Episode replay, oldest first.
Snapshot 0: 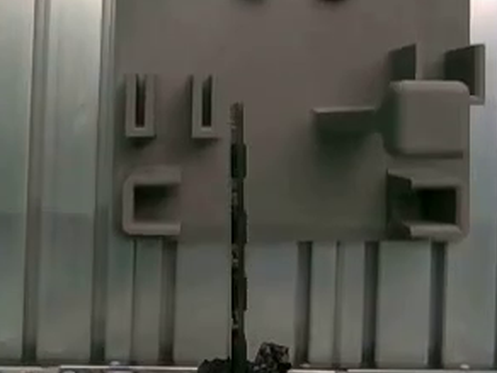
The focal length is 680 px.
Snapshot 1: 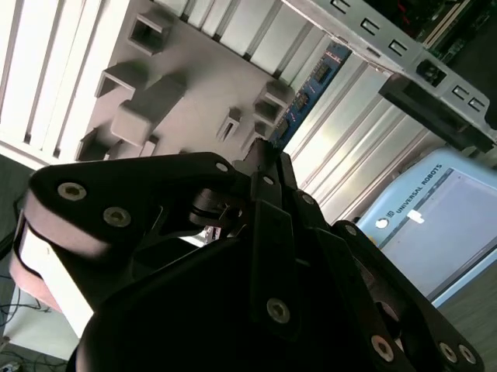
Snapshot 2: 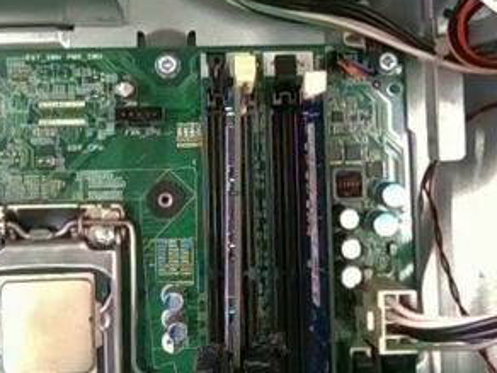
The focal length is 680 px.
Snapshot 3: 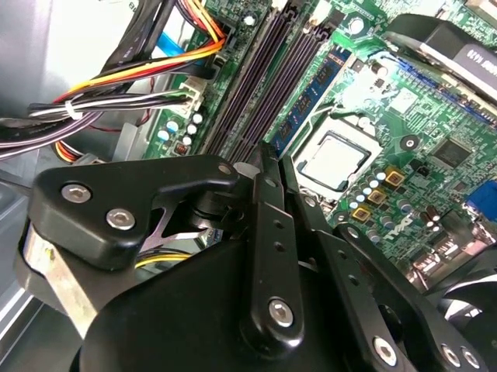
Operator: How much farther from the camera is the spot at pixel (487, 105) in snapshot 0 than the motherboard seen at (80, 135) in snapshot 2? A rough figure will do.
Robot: 19 cm
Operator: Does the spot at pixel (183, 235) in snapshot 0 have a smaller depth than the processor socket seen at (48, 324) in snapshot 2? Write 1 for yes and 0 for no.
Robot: 0
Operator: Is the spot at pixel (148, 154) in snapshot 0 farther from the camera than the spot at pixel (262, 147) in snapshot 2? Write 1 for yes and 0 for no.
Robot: 1
